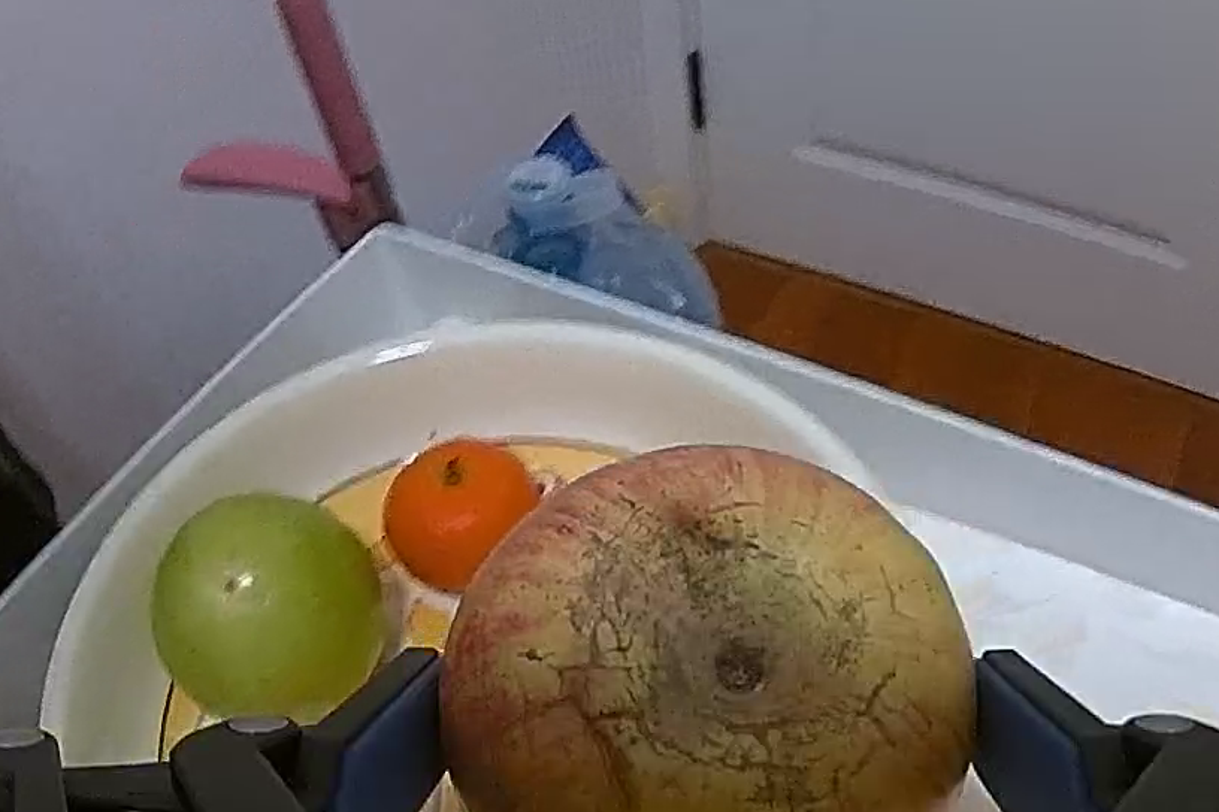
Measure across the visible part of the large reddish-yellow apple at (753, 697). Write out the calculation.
Physical size ≈ 6.0 cm
Edges: (442, 697), (973, 697)
Size in the image = 973 - 442 = 531 px
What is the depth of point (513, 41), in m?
1.121
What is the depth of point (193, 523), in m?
0.228
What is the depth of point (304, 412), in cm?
28.7
